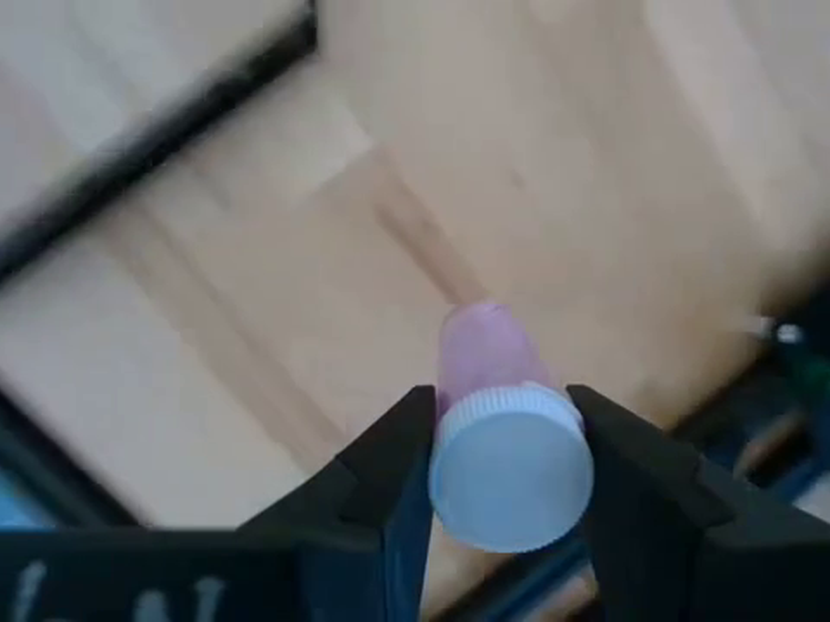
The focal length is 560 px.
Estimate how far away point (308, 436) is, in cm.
27.2
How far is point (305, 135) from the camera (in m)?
0.244
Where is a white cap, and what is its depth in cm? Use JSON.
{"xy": [509, 470], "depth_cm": 8.2}
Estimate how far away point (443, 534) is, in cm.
29.7
